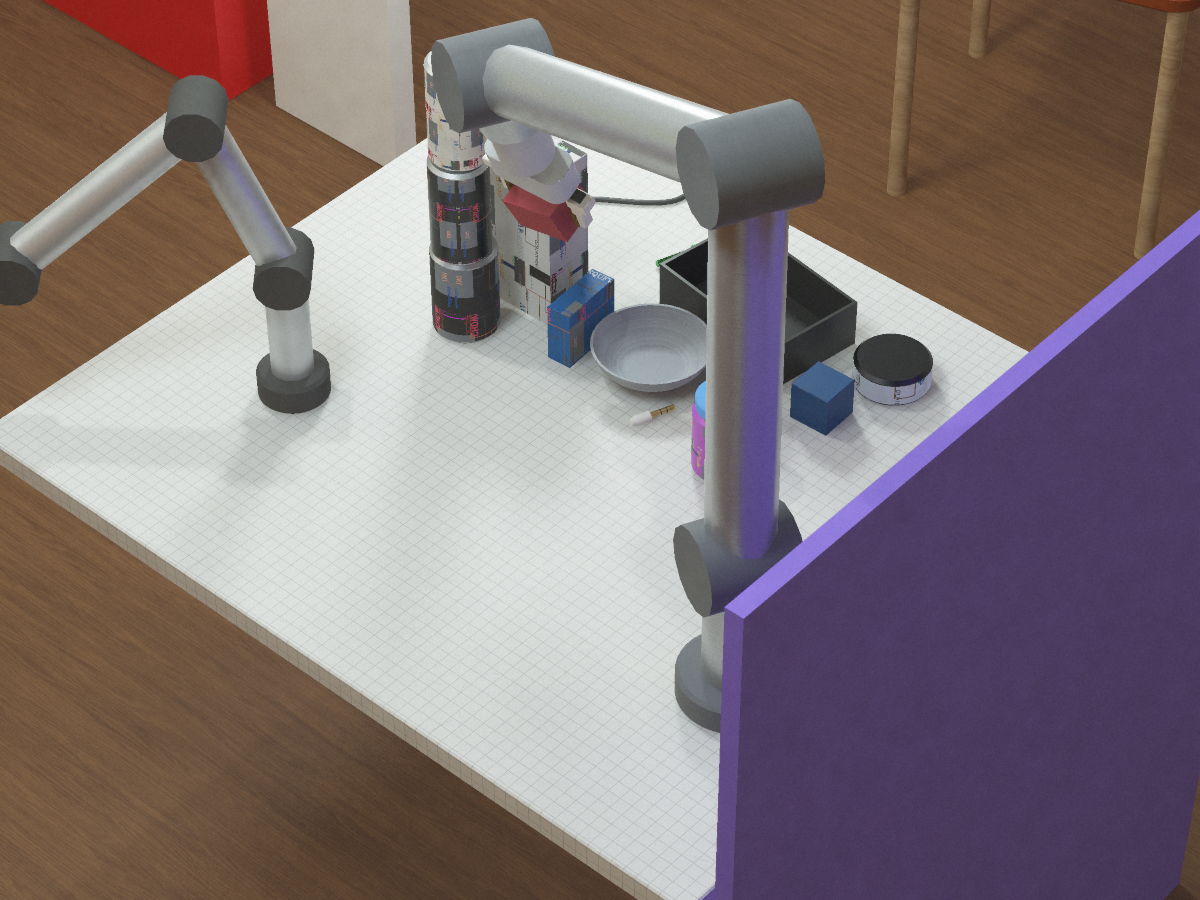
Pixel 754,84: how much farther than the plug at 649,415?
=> about 5.2 feet
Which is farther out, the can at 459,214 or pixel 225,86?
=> pixel 225,86
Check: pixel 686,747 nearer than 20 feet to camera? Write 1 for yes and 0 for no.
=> 1
